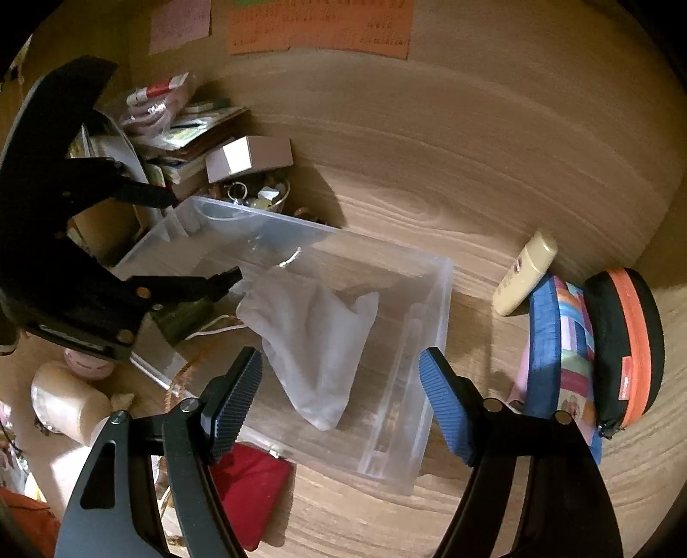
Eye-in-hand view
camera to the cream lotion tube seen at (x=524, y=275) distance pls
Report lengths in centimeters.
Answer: 20.9 centimeters
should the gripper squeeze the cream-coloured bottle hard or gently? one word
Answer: gently
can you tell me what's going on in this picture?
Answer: a robot gripper is reaching over a wooden surface cluttered with pouches, a bottle, papers and a plastic bin.
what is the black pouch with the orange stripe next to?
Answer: it's next to a colourful patchwork pouch with blue edges.
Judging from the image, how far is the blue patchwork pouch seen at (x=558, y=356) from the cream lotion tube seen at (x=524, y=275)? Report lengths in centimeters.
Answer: 8.7 centimeters
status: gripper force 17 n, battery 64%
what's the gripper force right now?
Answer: the gripper force is 17 n.
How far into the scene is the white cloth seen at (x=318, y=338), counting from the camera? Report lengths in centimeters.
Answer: 17.0 centimeters
